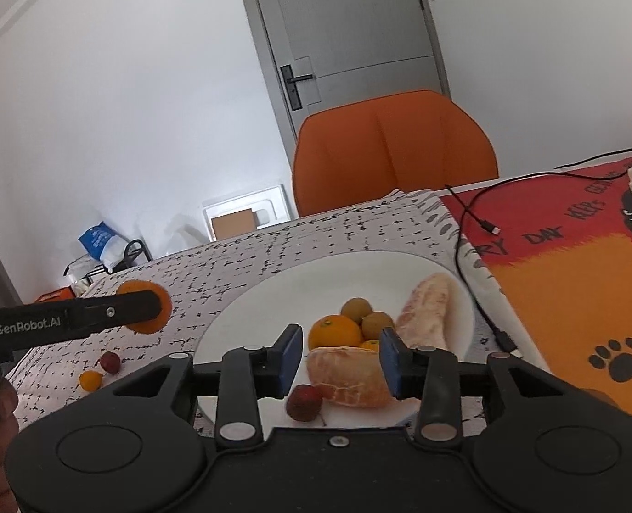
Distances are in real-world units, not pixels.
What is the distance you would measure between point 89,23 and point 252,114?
126.4 cm

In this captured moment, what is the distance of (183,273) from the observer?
50.2 cm

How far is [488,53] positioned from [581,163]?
824mm

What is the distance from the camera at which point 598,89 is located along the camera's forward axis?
51.4cm

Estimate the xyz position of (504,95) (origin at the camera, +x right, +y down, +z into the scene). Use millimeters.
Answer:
(668, -582, 1000)

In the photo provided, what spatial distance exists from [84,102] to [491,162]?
83.48 inches

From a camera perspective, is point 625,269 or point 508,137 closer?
point 625,269

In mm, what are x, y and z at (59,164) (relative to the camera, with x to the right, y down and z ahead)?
(-1685, -587, 1716)

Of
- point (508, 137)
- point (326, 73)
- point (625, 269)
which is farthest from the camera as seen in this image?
point (326, 73)

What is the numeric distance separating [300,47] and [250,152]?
605mm

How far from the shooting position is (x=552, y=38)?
1.974ft

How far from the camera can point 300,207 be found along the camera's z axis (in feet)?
2.376

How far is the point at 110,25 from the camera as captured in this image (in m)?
1.361

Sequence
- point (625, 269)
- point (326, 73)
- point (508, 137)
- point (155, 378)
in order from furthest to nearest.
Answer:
point (326, 73) → point (508, 137) → point (625, 269) → point (155, 378)

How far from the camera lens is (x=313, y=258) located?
419 millimetres

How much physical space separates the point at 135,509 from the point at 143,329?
0.158 m

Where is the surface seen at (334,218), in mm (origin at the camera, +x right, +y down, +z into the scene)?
(28, -59, 524)

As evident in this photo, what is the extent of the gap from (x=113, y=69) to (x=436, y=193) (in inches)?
75.57

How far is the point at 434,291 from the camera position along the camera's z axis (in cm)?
23.1

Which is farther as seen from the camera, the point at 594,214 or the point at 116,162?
the point at 116,162

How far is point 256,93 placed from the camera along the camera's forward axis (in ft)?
5.171

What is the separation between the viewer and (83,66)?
1455 millimetres

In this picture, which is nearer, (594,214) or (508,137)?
(594,214)
